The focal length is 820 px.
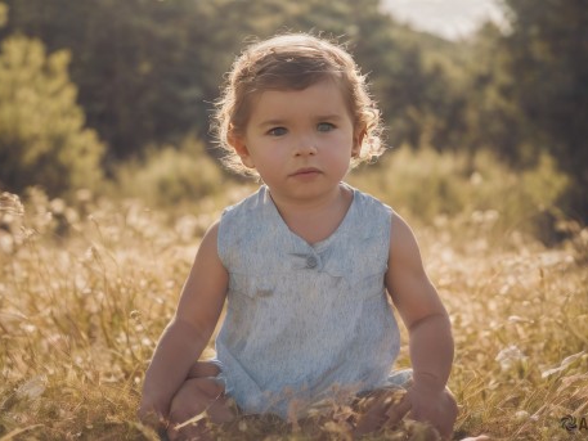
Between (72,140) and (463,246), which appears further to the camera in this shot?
(72,140)

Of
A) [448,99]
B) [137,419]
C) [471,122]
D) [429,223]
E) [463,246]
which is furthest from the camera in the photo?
[448,99]

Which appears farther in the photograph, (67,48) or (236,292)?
(67,48)

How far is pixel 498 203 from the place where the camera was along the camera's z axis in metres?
9.94

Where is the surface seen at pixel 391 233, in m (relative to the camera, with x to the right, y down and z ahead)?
(0.31, 0.04, 2.62)

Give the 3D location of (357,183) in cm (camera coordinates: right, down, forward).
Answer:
(88, -52, 1149)

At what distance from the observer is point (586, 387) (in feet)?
7.92

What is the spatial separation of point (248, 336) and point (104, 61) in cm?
1959

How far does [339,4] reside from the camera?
27.3m

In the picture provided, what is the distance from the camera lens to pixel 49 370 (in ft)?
8.95

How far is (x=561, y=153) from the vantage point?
9335 mm

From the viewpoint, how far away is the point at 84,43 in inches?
832

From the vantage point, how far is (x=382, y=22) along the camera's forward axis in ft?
91.2

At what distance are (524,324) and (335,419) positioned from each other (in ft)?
4.20

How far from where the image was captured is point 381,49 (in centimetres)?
2613

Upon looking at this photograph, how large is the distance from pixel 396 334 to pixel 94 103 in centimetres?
1938

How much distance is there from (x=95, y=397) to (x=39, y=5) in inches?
786

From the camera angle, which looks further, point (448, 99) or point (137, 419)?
point (448, 99)

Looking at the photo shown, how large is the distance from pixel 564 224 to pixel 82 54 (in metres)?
18.5

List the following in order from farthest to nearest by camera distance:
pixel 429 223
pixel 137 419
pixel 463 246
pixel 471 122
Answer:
pixel 471 122, pixel 429 223, pixel 463 246, pixel 137 419

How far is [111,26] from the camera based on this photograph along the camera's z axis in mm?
21223

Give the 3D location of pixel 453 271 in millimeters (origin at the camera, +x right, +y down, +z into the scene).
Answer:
(808, 261, 4178)

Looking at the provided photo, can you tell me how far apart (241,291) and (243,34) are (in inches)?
838
